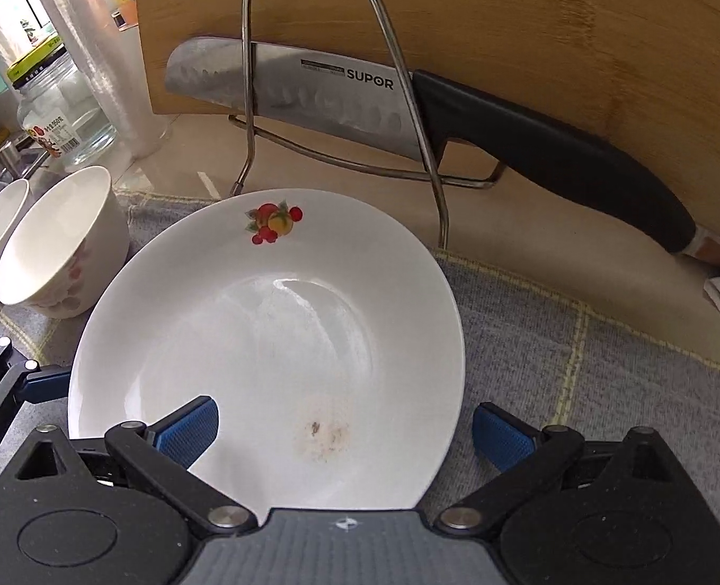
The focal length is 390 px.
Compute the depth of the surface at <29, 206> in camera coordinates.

About 9.4 inches.

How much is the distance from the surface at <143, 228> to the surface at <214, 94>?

I get 4.4 inches.

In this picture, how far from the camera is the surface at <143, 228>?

Approximately 9.9 inches.

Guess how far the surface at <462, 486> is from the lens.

Around 5.4 inches.

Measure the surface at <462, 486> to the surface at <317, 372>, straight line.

That's roughly 3.1 inches.

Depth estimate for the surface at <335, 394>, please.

Around 6.3 inches.

